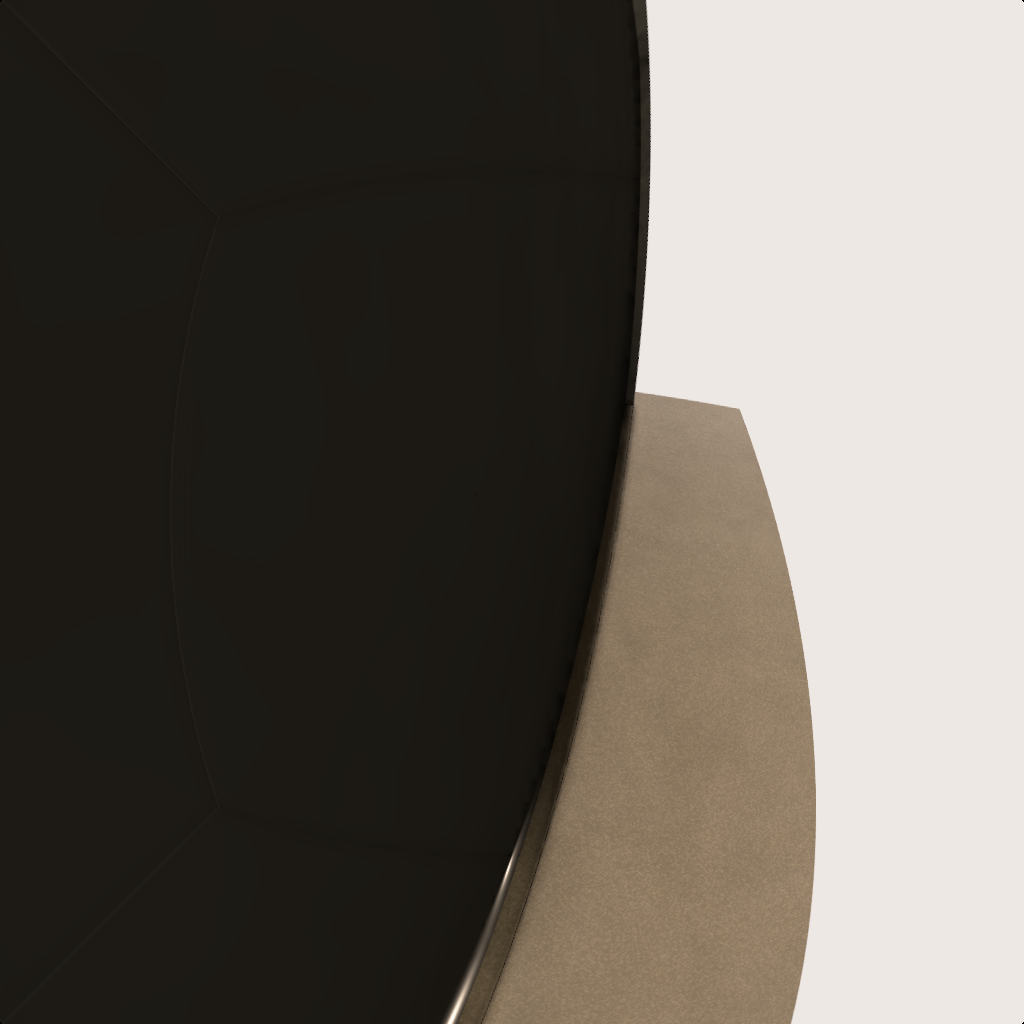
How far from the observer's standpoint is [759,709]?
1356 millimetres

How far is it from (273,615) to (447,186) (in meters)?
0.127

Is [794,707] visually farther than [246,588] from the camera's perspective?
Yes

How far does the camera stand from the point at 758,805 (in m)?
1.069

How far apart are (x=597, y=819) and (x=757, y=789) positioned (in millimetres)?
573

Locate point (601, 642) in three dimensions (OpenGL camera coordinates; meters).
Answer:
(0.358, -0.522, -1.665)

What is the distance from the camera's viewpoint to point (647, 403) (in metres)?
3.356

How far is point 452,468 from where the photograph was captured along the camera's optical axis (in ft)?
0.509

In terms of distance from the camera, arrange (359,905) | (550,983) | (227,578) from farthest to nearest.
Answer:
(550,983)
(359,905)
(227,578)

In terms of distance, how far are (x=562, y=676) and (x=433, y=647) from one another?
3.111 ft

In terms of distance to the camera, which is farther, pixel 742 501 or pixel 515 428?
pixel 742 501

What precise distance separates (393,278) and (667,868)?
152.6 cm

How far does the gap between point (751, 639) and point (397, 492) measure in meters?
1.905

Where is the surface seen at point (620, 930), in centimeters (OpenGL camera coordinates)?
(31.5, -121.4, -81.8)

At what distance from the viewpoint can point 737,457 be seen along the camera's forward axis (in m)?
2.712

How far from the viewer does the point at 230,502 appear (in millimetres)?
62

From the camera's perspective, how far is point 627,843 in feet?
3.427

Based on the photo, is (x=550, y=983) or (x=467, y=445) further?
(x=550, y=983)

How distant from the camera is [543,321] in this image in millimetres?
252

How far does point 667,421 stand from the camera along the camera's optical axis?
3.110 m

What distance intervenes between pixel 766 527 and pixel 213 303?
8.417ft

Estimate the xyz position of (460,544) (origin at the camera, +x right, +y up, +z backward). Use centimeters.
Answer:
(-2.1, -1.3, -17.6)

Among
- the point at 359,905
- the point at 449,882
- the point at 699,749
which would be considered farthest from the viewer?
the point at 699,749
